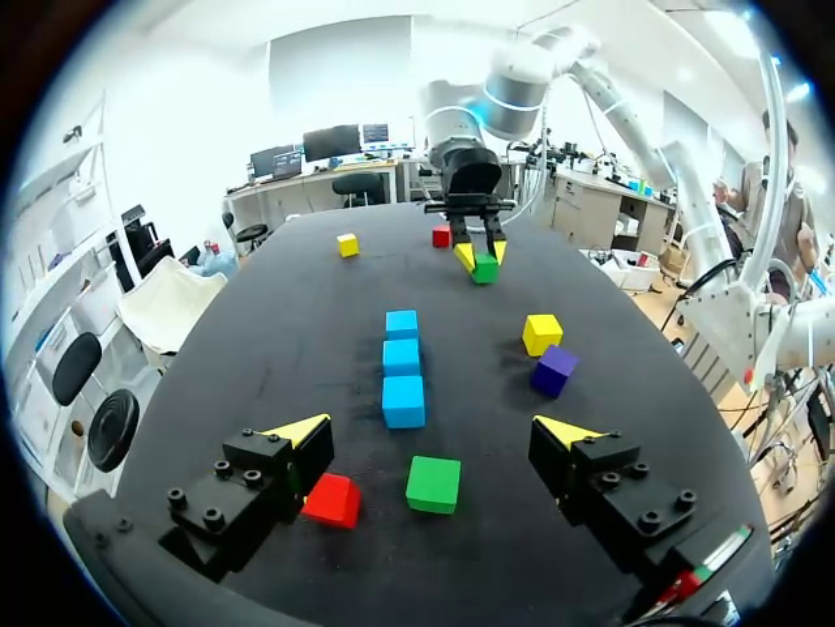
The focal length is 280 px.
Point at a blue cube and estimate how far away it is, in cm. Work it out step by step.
Pixel: (405, 408)
Edge pixels: (382, 402), (424, 402)
Size in pixels = 424 - 382 = 42 px
Physical size ≈ 3.1 cm
Depth = focal length · physical size / size in pixels = 280 · 3.1 / 42 = 20.7 cm
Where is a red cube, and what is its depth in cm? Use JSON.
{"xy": [332, 503], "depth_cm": 13.1}
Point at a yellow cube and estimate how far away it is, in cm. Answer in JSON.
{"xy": [543, 332], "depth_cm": 25.2}
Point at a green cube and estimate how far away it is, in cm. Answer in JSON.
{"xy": [433, 477], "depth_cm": 14.9}
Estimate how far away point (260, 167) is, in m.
2.253
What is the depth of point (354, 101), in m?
2.211
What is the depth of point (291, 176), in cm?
213.1
